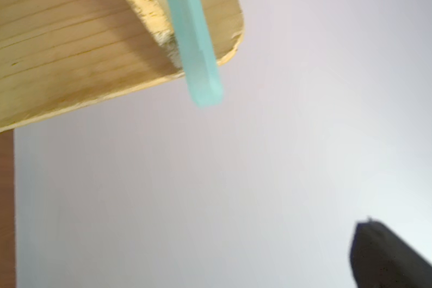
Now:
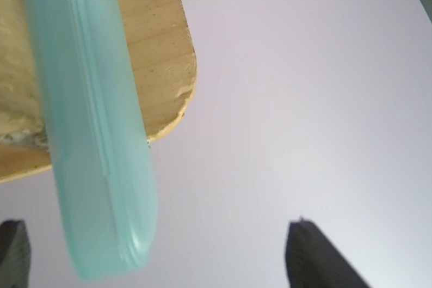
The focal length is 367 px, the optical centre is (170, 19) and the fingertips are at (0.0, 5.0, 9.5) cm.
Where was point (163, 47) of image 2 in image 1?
[223, 10]
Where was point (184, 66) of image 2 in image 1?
[236, 21]
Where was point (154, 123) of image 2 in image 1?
[219, 52]
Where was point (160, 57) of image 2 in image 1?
[221, 16]
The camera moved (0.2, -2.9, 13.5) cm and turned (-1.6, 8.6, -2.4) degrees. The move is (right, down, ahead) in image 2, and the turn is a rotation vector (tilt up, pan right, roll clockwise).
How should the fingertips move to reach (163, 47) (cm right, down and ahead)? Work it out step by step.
Match in image 1: (223, 10)
Lens distortion: small
Corrected for the turn = (223, 10) rotated by (1.6, -8.6, 2.4) degrees = (168, 1)
Shift in y = 1 - 47 = -46 px
Pixels from centre = 1 - 19 = -18 px
Depth = (focal length * move down - pixels from centre * move ahead) / shift = (367 * (-2.9) - (-18) * 13.5) / (-46) = (-1064.3 - (-243)) / (-46) = -821.3 / (-46) = 17.9 cm
Right of the camera = (x - centre x) * depth / focal length = (163 - 170) * 17.9 / 367 = -0.3 cm
Down from the camera = (y - centre y) * depth / focal length = (47 - 19) * 17.9 / 367 = 1.4 cm
From the fingertips = (right, down, depth) - fingertips = (-0.3, 1.4, 17.9) - (0.0, 5.0, 9.5) = (-0.3, -3.6, 8.4) cm
Between the fingers? no
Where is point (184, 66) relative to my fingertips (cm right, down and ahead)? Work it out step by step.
Match in image 1: (236, 21)
Lens distortion: small
Corrected for the turn = (236, 21) rotated by (1.6, -8.6, 2.4) degrees = (180, 12)
Shift in y = 12 - 66 = -54 px
Pixels from centre = 12 - 19 = -7 px
Depth = (focal length * move down - pixels from centre * move ahead) / shift = (367 * (-2.9) - (-7) * 13.5) / (-54) = (-1064.3 - (-94.5)) / (-54) = -969.8 / (-54) = 18.0 cm
Right of the camera ~ 0.7 cm
Down from the camera ~ 2.1 cm
From the fingertips = (right, down, depth) - fingertips = (0.7, 2.1, 18.0) - (0.0, 5.0, 9.5) = (0.7, -2.9, 8.5) cm
Between the fingers? no
